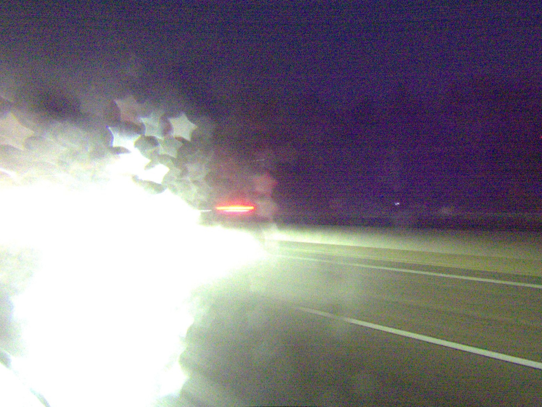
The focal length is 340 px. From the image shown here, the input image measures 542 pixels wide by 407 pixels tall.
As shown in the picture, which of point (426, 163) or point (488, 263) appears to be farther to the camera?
point (426, 163)

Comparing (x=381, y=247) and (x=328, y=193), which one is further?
(x=328, y=193)

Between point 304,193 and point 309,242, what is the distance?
28.6 metres

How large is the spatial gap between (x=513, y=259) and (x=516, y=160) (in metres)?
26.9

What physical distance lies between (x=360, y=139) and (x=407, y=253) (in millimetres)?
32366

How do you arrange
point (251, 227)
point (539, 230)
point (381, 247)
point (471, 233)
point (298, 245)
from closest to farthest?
point (539, 230) → point (471, 233) → point (381, 247) → point (298, 245) → point (251, 227)

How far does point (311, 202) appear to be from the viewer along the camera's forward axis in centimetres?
3742

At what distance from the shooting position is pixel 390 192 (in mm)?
34701

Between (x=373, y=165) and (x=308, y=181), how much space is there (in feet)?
29.5

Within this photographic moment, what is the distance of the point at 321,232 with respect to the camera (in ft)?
36.4

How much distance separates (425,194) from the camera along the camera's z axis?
31538 mm

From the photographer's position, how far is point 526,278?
7.07 metres

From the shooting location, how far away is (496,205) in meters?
27.5

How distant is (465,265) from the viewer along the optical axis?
7.98 m

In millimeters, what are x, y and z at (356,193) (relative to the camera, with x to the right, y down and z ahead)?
(9287, -1035, 36409)

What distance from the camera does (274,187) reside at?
37564 mm

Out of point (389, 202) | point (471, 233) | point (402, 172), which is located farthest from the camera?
point (402, 172)

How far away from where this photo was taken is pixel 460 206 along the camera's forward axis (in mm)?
29503

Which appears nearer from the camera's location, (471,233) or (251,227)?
(471,233)

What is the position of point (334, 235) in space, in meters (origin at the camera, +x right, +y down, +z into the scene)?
(2.05, 0.99, 10.72)

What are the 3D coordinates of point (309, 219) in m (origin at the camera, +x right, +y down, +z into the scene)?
(1.63, 0.68, 14.15)

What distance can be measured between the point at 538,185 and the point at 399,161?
1273cm

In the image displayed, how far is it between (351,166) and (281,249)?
31884 mm
